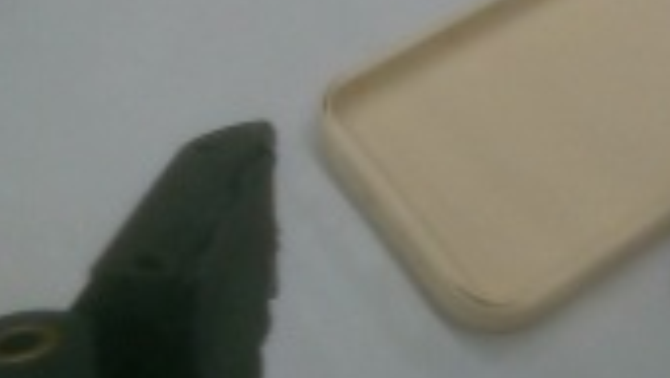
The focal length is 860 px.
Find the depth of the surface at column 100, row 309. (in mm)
73 millimetres or so.
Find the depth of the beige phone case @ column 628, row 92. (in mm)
229 millimetres or so.
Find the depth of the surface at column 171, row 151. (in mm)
229 millimetres or so.
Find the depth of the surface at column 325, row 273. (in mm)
207 millimetres or so.
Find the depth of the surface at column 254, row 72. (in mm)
241 millimetres or so.
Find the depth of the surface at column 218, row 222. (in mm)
80 millimetres or so.
